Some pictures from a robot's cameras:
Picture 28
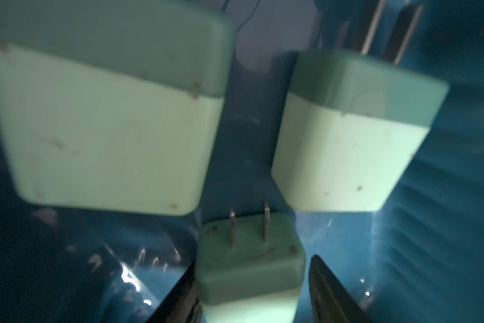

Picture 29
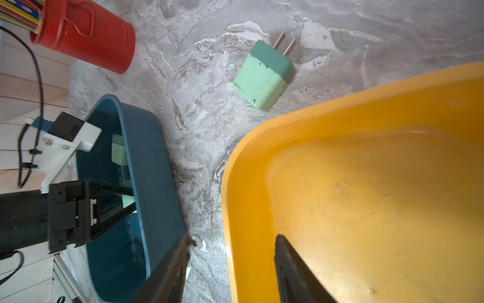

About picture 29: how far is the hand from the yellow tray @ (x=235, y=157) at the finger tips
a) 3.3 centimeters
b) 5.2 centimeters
b
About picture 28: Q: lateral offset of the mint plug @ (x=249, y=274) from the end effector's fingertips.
0.3 centimeters left
